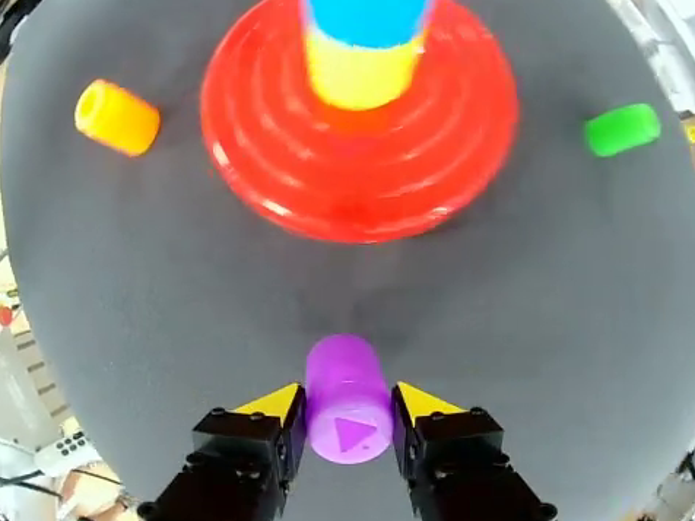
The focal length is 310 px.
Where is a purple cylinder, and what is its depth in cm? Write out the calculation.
Position in the image: (343, 377)
Edge pixels: (307, 401), (391, 397)
Span in the image = sqrt((391 - 307)^2 + (401 - 397)^2) = 84 px
True span ≈ 3.0 cm
Depth = focal length * true span / span in the image = 310 * 3.0 / 84 = 11.1 cm
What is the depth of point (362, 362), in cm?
12.3
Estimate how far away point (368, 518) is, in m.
0.189
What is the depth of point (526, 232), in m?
0.167
